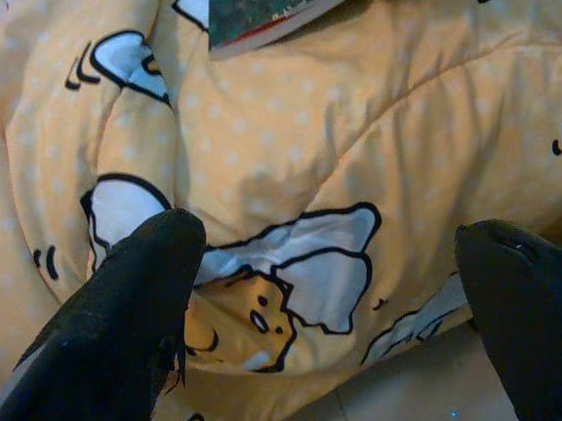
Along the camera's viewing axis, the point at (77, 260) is 31.6 centimetres out.
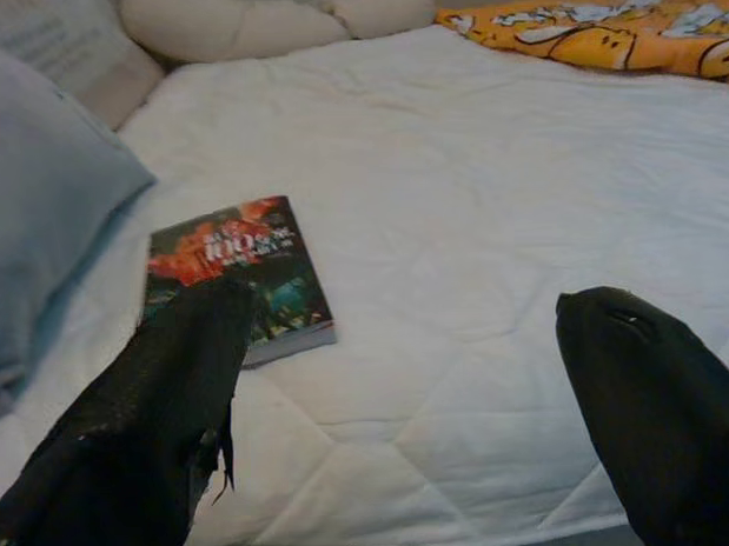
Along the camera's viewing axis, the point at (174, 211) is 55.2 centimetres out.
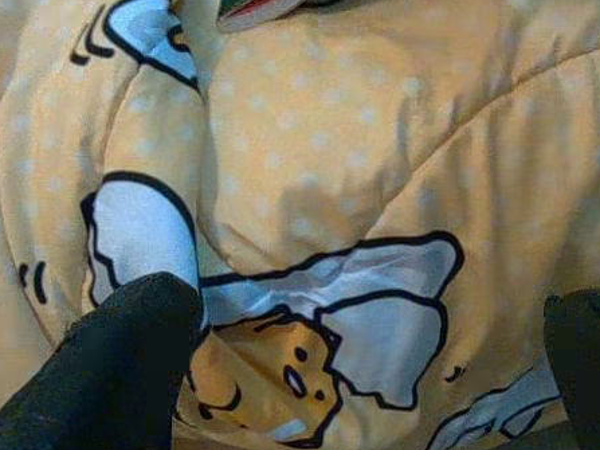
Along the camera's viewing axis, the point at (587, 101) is 30.8 centimetres out.
